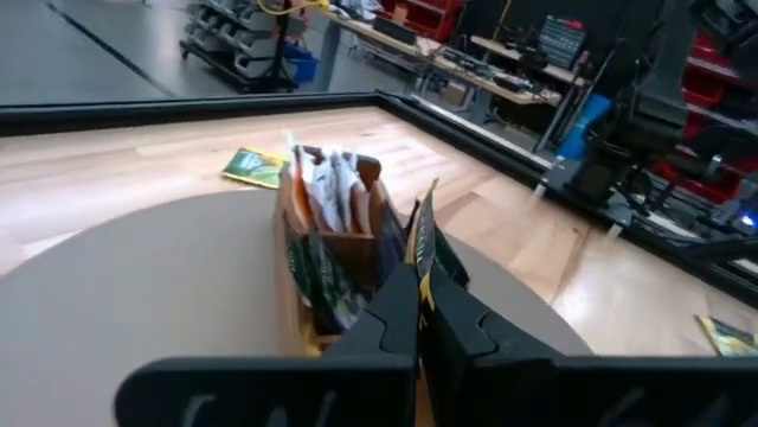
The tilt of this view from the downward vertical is 61°.
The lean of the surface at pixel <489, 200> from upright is 90°.
